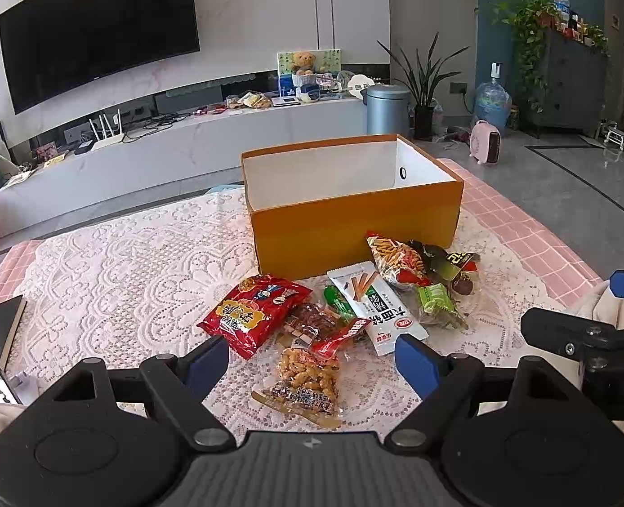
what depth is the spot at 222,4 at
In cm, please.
Estimated at 143.5 cm.
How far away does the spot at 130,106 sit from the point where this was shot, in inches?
Somewhere near 63.9 in.
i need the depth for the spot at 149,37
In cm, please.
About 135.2 cm from the camera.
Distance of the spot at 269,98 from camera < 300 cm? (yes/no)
Yes.
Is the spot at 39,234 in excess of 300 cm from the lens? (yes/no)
No.
